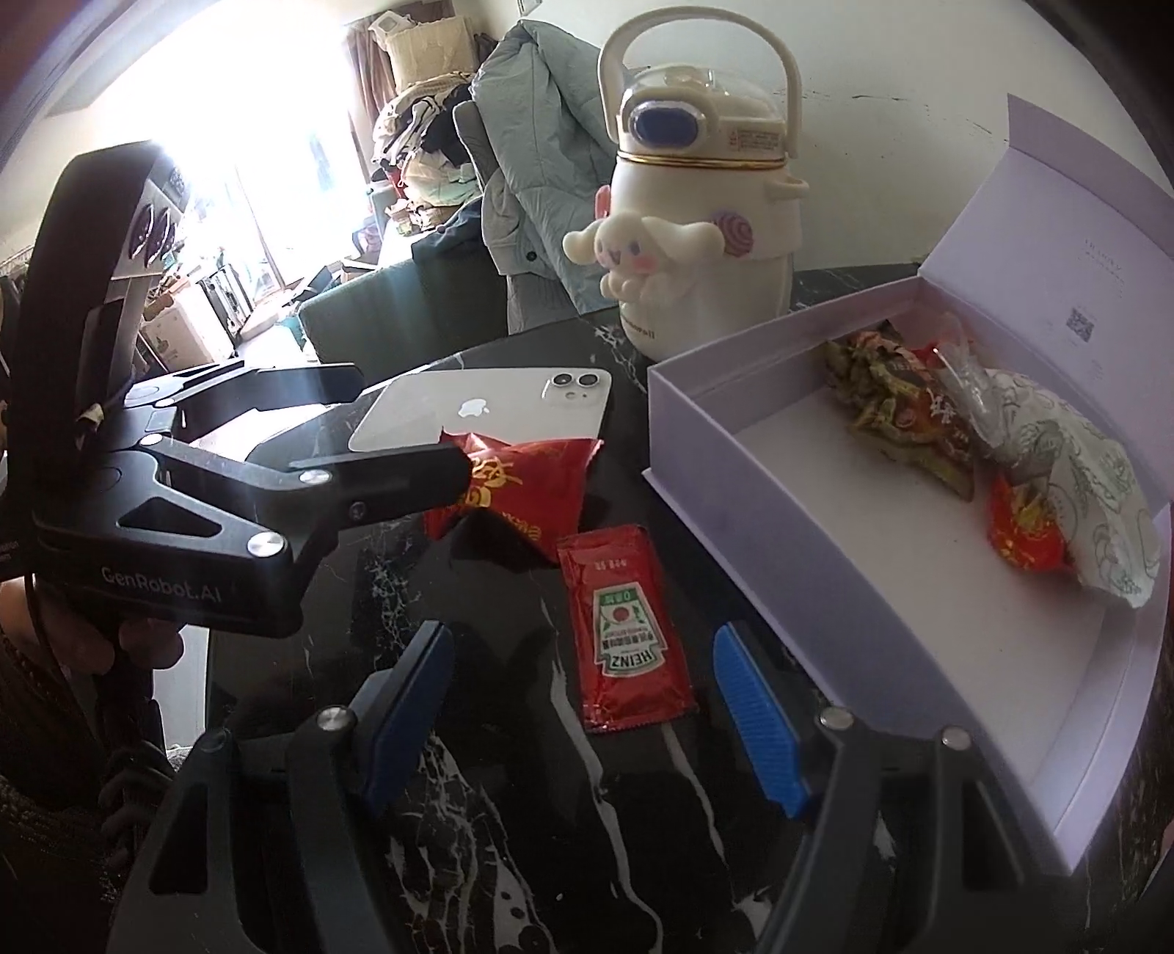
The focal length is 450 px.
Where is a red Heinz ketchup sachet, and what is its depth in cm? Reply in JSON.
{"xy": [633, 674], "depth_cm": 14.3}
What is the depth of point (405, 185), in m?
1.557
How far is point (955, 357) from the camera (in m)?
0.156
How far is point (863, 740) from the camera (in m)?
0.063
